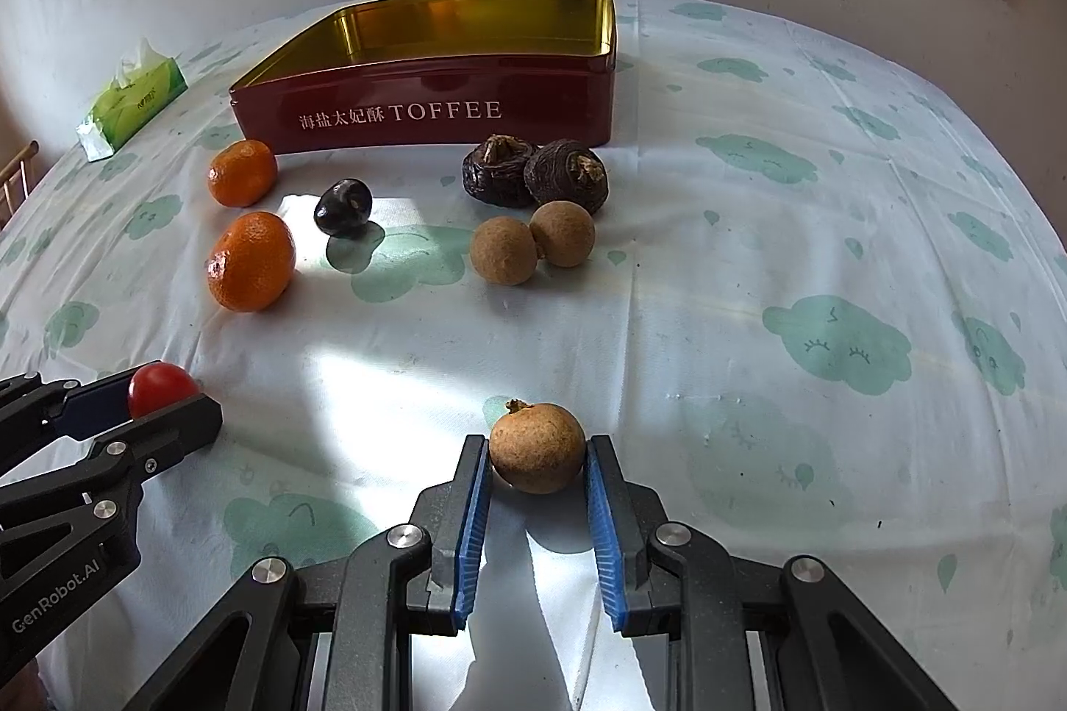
How wide is the small round tan-brown longan at x=503, y=251 from the gripper's point of view?
Roughly 2.3 cm.

What's the range from the camera to the dark wrinkled fruit at x=565, y=168?
It's 17.0 cm away.

distance camera the red tomato
About 11.8 cm.

